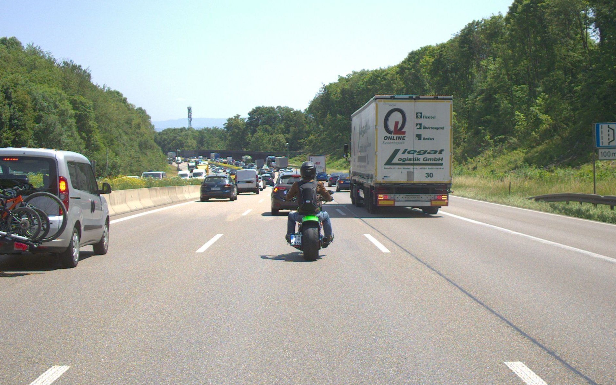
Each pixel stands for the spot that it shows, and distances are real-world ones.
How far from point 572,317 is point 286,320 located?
299 cm

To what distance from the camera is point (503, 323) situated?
36.0 ft

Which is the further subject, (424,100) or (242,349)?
(424,100)

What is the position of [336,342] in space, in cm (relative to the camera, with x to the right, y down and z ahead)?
(26, 132, 986)

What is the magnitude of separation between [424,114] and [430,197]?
272cm

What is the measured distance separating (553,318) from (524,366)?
3060mm

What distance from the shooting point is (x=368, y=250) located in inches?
815

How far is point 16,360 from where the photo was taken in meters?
8.76

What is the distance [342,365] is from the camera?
28.3 feet

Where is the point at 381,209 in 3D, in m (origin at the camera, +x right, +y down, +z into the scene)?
(2.57, 0.57, 38.79)

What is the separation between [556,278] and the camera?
15684 millimetres

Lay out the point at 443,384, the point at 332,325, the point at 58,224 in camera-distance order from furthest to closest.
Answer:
the point at 58,224 > the point at 332,325 > the point at 443,384

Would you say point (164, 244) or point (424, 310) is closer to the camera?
point (424, 310)

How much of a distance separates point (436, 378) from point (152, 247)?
1350 centimetres

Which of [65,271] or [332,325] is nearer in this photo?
[332,325]

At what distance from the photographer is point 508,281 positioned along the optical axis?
15.2 meters

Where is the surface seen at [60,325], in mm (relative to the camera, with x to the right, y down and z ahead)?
(-2399, 1281, 10774)

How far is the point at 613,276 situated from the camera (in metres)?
16.0

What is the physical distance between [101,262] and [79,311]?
20.5ft

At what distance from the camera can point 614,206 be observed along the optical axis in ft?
120

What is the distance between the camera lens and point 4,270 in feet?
53.6

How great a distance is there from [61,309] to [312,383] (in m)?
4.87

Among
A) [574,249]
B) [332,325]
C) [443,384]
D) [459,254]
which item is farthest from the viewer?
[574,249]
